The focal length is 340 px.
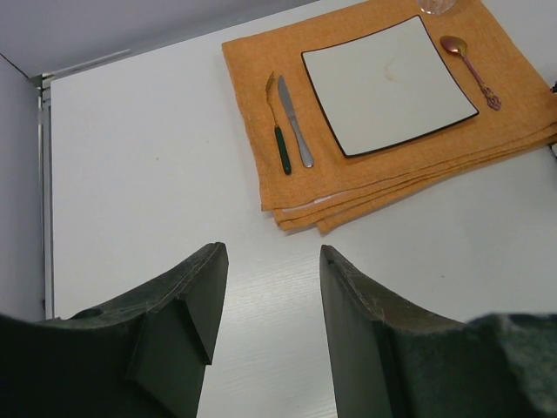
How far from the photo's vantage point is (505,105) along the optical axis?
52.3 cm

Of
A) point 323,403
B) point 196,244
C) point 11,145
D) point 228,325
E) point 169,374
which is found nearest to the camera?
point 169,374

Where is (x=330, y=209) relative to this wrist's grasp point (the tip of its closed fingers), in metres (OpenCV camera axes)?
(0.074, -0.020, 0.348)

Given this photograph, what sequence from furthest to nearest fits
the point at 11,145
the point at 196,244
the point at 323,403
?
the point at 11,145 > the point at 196,244 > the point at 323,403

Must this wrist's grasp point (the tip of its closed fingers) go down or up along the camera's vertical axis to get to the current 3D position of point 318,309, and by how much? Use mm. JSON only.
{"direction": "down", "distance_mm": 118}

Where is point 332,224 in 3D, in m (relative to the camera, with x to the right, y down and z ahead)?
(0.073, 0.017, 0.496)

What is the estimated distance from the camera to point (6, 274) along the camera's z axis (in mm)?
515

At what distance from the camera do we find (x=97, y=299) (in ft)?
1.694

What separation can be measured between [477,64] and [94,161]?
671 mm

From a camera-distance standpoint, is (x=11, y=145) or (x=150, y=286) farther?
(x=11, y=145)

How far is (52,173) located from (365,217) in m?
0.547

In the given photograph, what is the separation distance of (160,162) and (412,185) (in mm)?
408

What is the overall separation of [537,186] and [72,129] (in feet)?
2.560

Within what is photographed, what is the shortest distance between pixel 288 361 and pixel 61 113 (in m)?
0.608

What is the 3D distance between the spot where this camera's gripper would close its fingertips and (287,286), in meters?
0.348

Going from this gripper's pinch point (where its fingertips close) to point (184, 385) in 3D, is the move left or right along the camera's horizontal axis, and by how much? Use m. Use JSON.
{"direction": "left", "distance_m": 0.022}

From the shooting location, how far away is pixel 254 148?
0.530 meters

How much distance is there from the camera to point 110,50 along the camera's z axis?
676 millimetres

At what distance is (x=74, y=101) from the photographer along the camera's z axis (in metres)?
0.647

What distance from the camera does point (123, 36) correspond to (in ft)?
2.154

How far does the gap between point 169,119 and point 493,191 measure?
0.539 m

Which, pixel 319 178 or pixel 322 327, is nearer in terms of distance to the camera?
pixel 322 327

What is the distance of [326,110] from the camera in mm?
548

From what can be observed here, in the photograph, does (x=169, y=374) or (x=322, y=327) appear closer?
(x=169, y=374)

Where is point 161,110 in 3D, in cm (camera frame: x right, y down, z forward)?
(-21.9, -18.5, 61.3)

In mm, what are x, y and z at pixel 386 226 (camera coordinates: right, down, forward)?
(152, 21, 495)

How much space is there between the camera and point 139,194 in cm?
56.4
